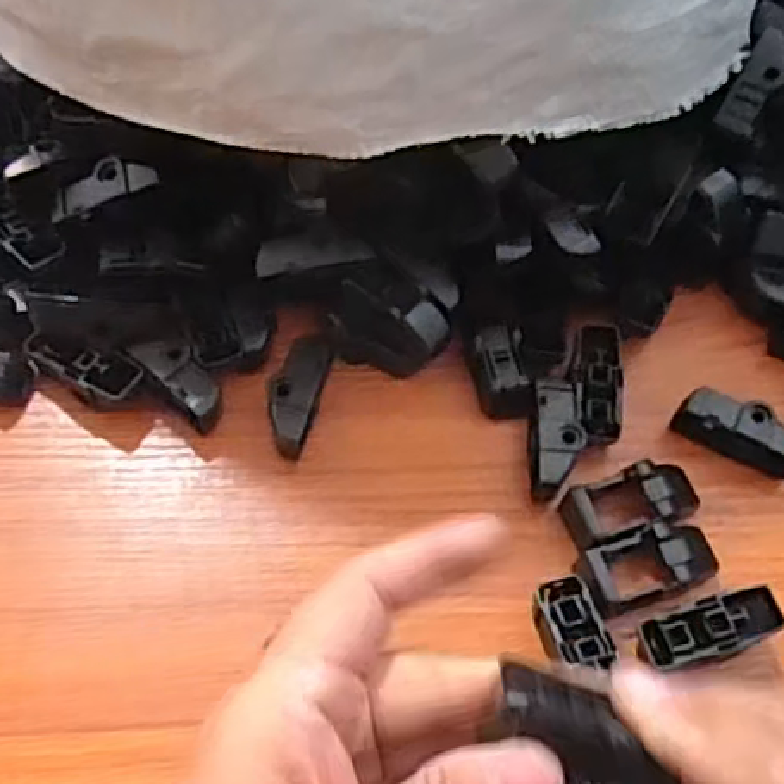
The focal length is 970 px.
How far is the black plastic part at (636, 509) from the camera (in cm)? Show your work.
Endpoints: (561, 520), (689, 482)
Actual span ≈ 4.8 cm
Span in the image = √((689 − 561)² + (520 − 482)²) = 134 px
Depth = focal length × actual span / span in the image = 970 × 4.8 / 134 = 34.7 cm
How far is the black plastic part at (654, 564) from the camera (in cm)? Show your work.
Endpoints: (588, 588), (709, 542)
Actual span ≈ 4.4 cm
Span in the image = √((709 − 588)² + (588 − 542)²) = 129 px
Depth = focal length × actual span / span in the image = 970 × 4.4 / 129 = 33.1 cm
